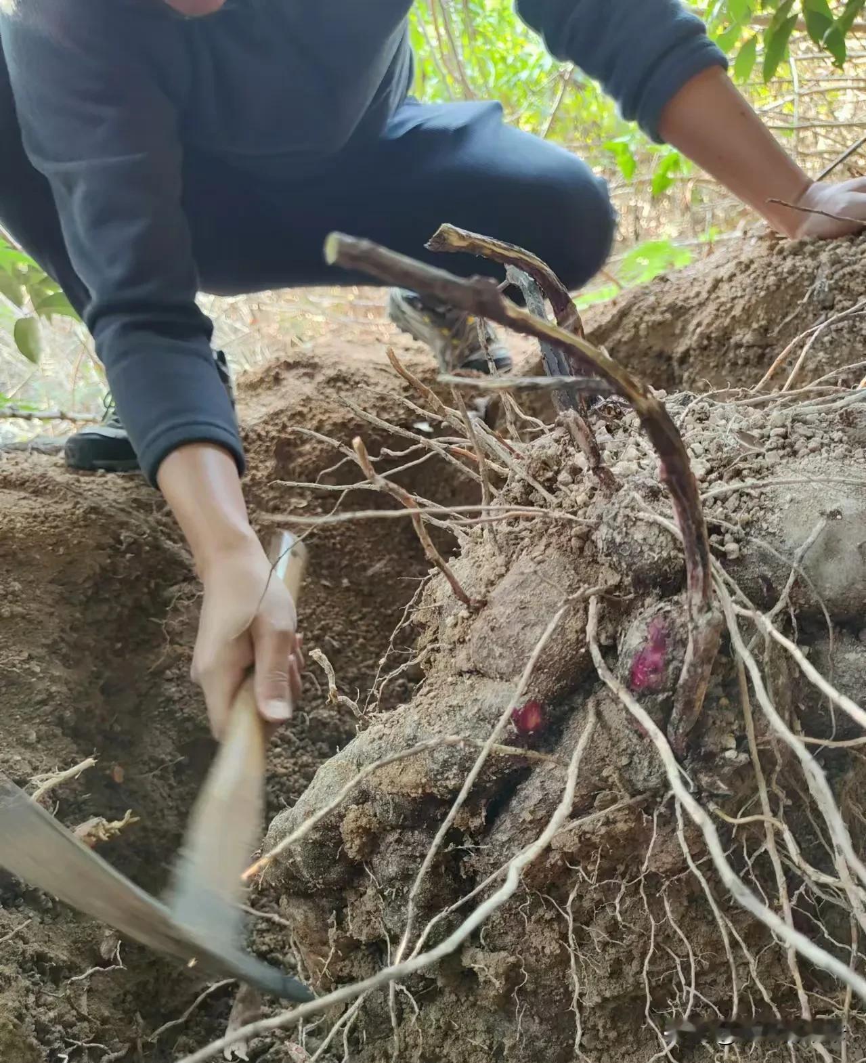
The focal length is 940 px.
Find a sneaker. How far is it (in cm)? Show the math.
Pixel: (115, 438)
Edges: (66, 464), (227, 372)
Apparent size = √((227 − 66)² + (464 − 372)²) = 185 px
Real size ≈ 20.0 cm
Depth = focal length × real size ÷ apparent size = 940 × 20.0 ÷ 185 = 101.6 cm
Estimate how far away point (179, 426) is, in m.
0.751
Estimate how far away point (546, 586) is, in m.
0.632
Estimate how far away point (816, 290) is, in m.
0.872
